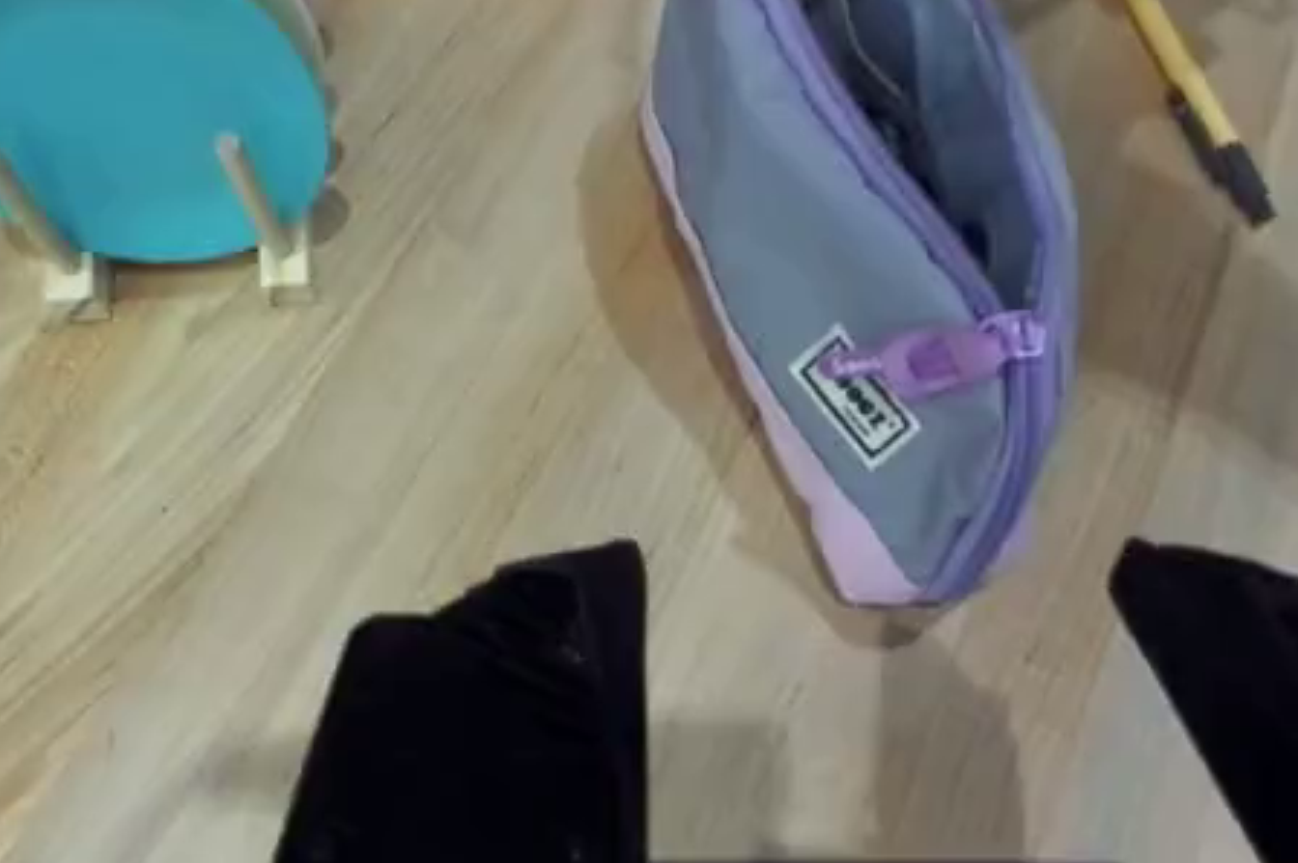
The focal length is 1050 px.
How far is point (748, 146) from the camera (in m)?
0.30
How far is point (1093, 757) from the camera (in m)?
0.33
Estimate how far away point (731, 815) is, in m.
0.32
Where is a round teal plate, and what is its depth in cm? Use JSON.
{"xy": [85, 65], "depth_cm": 29.0}
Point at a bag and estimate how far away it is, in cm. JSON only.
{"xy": [844, 125], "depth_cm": 28.3}
